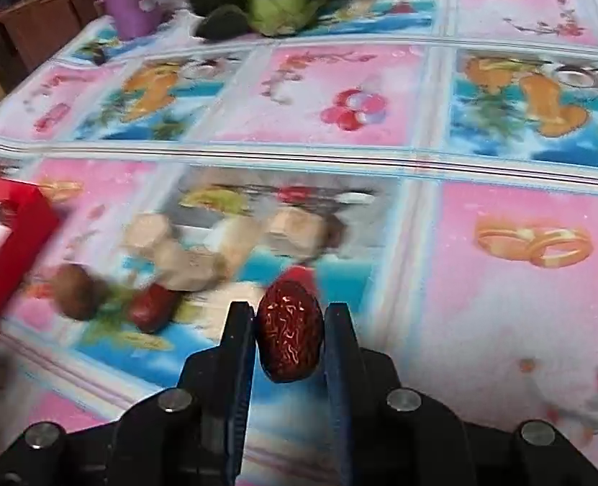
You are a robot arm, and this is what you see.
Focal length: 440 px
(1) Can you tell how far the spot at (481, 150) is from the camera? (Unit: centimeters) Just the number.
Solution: 20.9
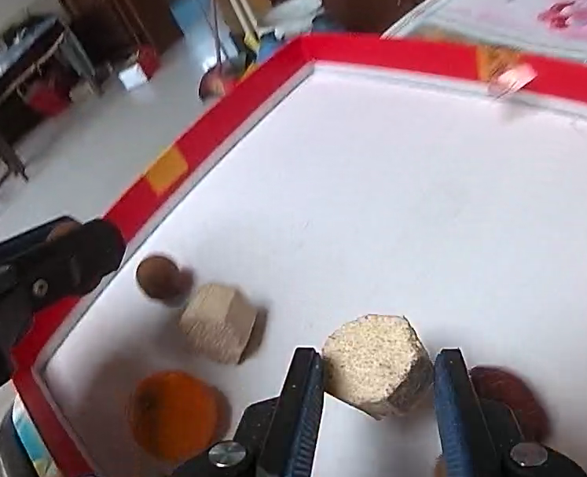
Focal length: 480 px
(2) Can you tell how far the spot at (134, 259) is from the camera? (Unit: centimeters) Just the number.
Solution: 25.0
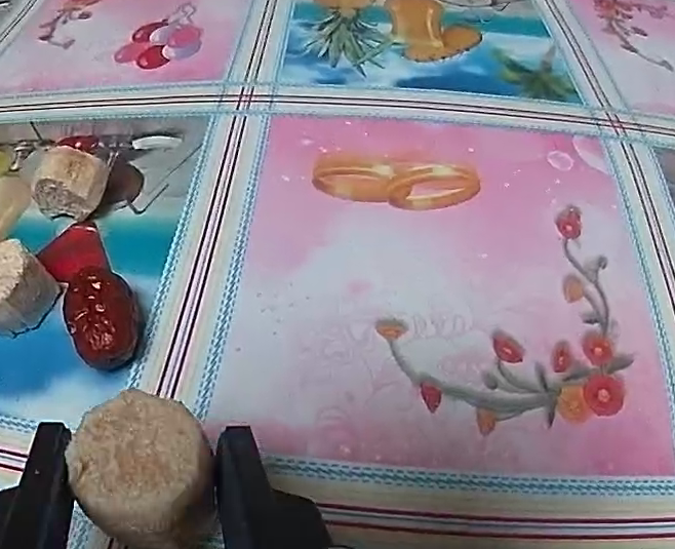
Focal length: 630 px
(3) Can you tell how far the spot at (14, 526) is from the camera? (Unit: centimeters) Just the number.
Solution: 7.6
